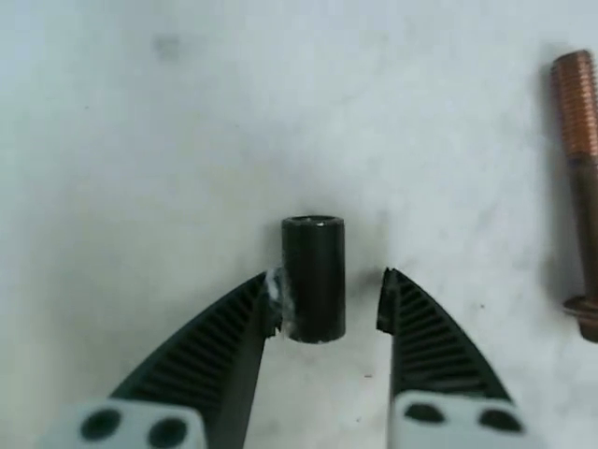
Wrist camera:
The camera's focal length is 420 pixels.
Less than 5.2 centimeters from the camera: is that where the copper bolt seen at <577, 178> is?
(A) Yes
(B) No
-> (B)
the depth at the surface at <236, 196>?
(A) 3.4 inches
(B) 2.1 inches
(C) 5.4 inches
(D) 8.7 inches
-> (C)
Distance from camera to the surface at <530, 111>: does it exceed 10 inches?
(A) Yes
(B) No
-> (B)
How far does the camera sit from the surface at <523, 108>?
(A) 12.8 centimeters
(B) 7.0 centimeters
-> (A)
